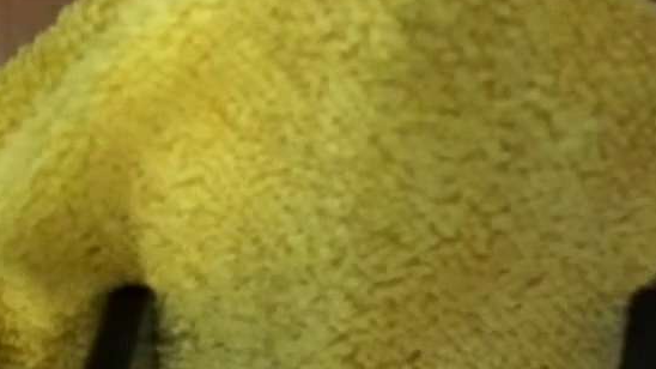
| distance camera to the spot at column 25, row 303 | 0.14 m |
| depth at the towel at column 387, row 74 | 0.13 m |
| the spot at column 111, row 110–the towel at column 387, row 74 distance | 0.04 m |
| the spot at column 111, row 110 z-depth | 0.13 m |
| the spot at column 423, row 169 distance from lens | 0.14 m |
